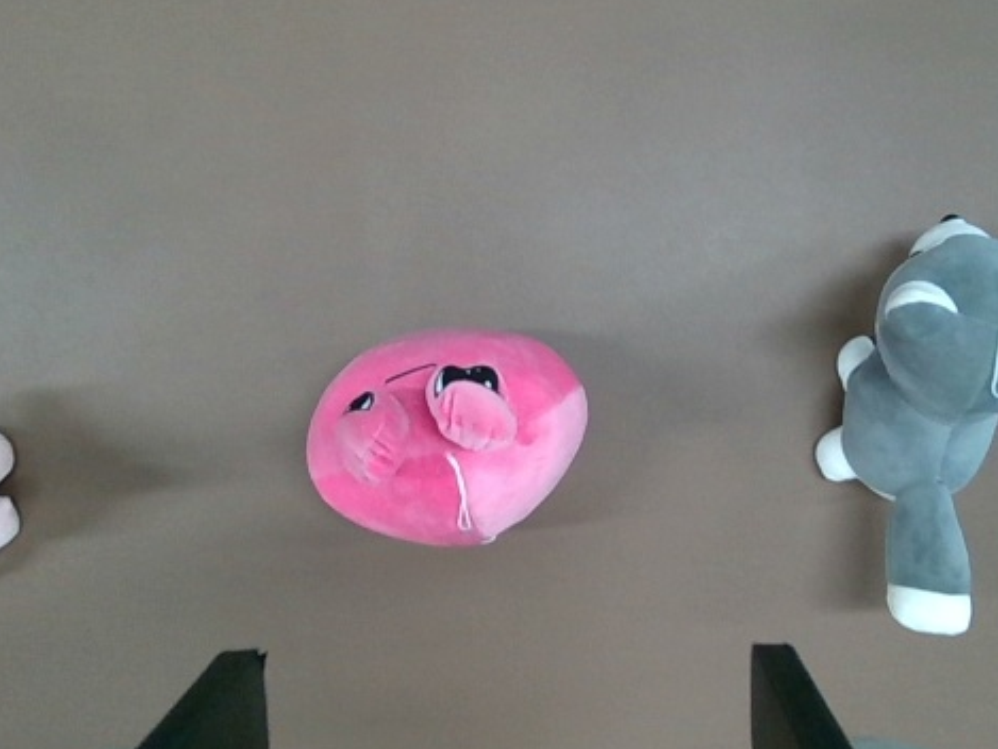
Ignore everything else; how wide is the pink toy at pixel x=445, y=430? about 0.18 metres
Tell me the distance from the camera to the grey-and-white plush dog. about 0.49 metres
